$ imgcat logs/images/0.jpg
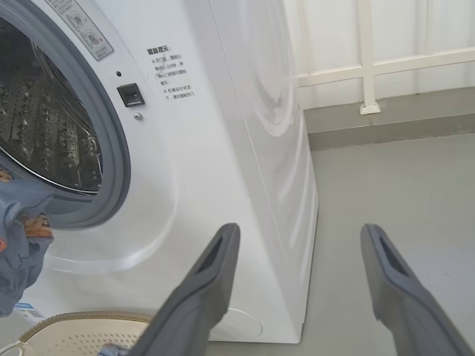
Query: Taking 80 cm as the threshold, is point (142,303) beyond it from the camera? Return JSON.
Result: {"result": false}
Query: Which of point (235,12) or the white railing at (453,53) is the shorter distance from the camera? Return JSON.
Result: {"result": "point (235,12)"}
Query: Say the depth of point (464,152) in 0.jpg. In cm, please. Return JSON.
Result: {"result_cm": 78.0}
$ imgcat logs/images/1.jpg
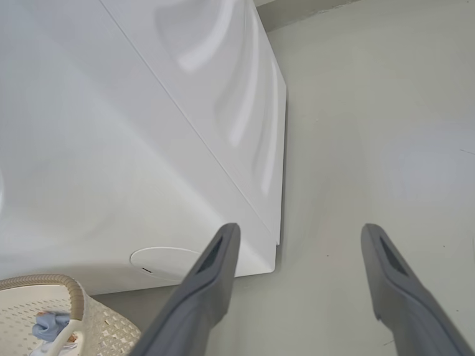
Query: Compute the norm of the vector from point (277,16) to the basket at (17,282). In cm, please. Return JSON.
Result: {"result_cm": 78.2}
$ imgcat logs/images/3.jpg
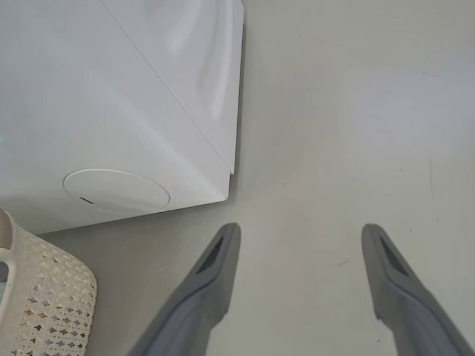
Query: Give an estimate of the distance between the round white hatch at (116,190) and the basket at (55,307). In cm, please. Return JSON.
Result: {"result_cm": 13.4}
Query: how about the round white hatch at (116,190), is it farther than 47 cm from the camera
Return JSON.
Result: {"result": false}
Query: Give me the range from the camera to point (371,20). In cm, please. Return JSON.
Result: {"result_cm": 44.8}
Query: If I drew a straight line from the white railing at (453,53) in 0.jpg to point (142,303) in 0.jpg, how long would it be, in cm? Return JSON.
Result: {"result_cm": 106.8}
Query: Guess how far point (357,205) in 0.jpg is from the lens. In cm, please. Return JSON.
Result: {"result_cm": 75.2}
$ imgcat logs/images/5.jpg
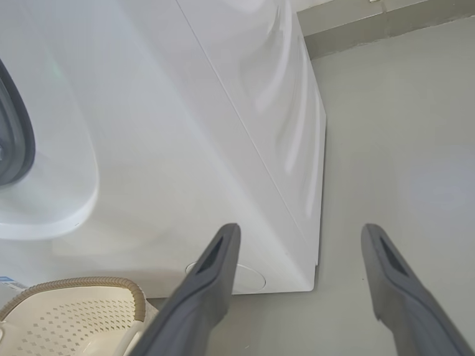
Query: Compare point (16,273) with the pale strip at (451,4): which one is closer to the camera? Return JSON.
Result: {"result": "point (16,273)"}
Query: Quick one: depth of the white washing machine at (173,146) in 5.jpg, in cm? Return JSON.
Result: {"result_cm": 24.4}
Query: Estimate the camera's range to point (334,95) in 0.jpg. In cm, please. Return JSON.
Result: {"result_cm": 109.3}
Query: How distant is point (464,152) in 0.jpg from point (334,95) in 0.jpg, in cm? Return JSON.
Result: {"result_cm": 48.6}
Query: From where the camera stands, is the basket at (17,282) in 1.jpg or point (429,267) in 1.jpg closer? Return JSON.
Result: {"result": "point (429,267) in 1.jpg"}
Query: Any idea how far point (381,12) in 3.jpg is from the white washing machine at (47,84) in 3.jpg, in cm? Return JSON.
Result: {"result_cm": 46.1}
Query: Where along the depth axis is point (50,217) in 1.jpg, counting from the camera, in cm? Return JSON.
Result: {"result_cm": 32.0}
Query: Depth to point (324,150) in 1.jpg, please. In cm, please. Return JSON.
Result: {"result_cm": 49.3}
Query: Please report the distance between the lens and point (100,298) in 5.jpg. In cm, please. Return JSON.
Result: {"result_cm": 47.4}
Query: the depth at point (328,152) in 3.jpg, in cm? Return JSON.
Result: {"result_cm": 36.3}
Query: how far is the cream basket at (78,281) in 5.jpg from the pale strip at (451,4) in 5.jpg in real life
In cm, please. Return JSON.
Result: {"result_cm": 96.7}
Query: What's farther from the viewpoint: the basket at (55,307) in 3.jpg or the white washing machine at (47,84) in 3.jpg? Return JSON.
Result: {"result": "basket"}
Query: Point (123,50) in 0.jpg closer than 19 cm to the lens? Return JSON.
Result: {"result": false}
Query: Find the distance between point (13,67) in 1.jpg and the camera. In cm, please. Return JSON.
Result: {"result_cm": 18.8}
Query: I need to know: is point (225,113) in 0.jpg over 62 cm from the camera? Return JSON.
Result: {"result": false}
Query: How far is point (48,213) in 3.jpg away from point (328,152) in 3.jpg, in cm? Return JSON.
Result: {"result_cm": 36.0}
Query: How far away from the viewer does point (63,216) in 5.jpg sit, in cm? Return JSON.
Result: {"result_cm": 39.5}
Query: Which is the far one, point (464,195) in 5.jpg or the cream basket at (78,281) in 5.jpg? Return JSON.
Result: {"result": "cream basket at (78,281) in 5.jpg"}
